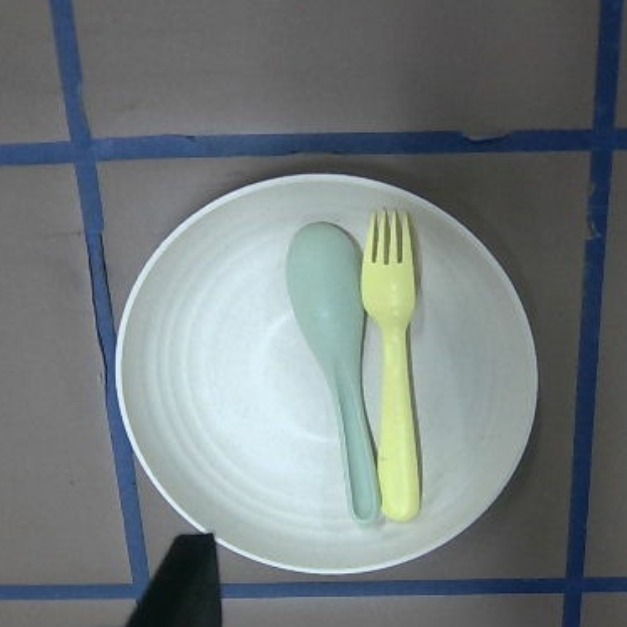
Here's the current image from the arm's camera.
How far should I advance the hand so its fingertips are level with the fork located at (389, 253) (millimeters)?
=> 212 mm from the fingertips.
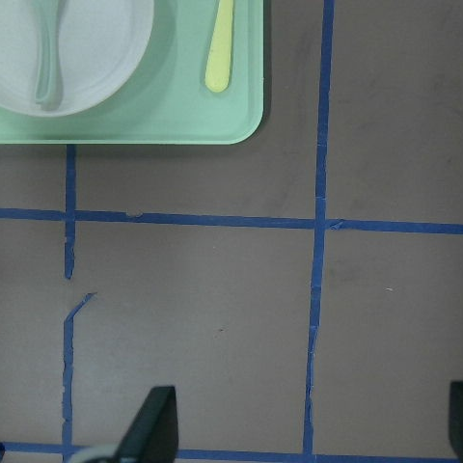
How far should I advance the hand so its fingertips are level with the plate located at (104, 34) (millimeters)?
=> 284 mm from the fingertips.
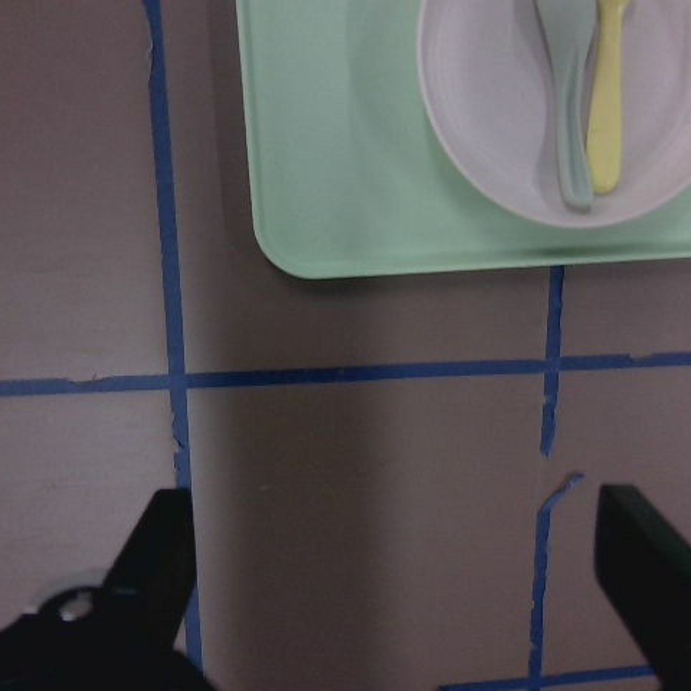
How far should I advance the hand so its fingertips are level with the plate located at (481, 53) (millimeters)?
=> 261 mm from the fingertips.
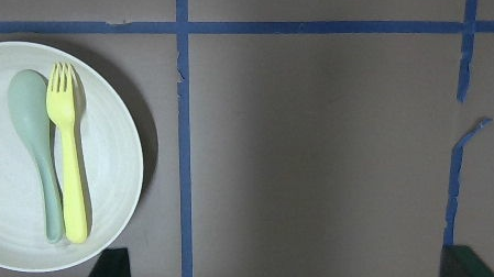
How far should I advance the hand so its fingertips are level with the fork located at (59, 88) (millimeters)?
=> 272 mm from the fingertips.
